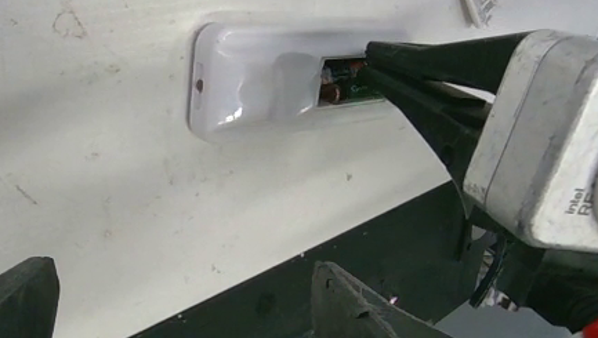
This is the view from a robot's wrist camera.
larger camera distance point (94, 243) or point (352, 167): Point (352, 167)
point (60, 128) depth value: 0.210 m
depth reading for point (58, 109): 0.207 m
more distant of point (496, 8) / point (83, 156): Point (496, 8)
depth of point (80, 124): 0.216 m
